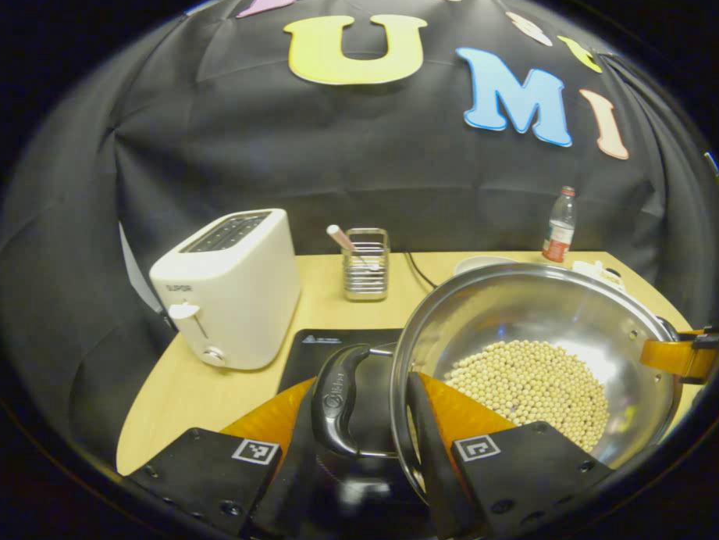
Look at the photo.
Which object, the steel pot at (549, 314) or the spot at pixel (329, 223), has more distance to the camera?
The spot at pixel (329, 223) is more distant.

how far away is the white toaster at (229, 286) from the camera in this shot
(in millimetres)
Depth: 223 millimetres.

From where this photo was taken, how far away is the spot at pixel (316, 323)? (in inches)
Approximately 15.0 inches.

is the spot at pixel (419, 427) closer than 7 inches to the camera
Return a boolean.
true

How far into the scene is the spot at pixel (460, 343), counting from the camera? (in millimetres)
204 millimetres.

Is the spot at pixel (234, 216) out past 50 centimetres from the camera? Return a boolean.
false

